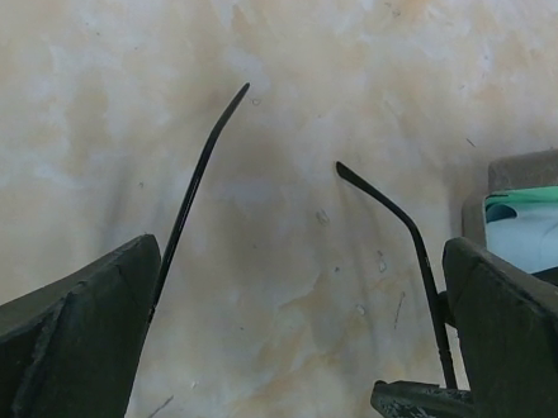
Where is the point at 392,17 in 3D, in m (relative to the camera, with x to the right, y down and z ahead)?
(0.061, -0.103, 0.259)

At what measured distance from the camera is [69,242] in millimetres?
189

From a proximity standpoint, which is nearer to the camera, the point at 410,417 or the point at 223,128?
the point at 410,417

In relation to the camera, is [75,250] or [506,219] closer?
[75,250]

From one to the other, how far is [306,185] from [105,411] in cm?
13.9

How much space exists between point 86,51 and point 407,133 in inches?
6.19

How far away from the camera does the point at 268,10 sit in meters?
0.23

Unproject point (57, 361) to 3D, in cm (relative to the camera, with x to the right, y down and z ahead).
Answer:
(-4.0, 2.8, 9.3)

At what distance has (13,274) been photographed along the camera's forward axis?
0.18 meters

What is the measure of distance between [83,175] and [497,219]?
7.73 inches

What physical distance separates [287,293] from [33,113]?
125mm

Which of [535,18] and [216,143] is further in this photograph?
[535,18]

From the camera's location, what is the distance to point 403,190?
0.825 ft

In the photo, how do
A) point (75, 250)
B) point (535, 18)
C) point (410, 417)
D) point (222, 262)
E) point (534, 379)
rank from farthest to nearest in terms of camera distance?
1. point (535, 18)
2. point (222, 262)
3. point (75, 250)
4. point (410, 417)
5. point (534, 379)

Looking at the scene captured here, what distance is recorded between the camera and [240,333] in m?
0.21

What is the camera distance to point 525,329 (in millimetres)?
94

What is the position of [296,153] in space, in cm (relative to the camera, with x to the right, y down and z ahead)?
(0.8, -2.6, 22.9)

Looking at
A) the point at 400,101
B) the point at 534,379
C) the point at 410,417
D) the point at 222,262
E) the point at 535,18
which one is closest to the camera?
the point at 534,379

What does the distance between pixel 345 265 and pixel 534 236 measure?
0.12m

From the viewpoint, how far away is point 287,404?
0.710 feet

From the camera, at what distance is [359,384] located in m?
0.23

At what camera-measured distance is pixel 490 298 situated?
0.366 feet

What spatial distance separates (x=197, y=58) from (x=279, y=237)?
0.09m
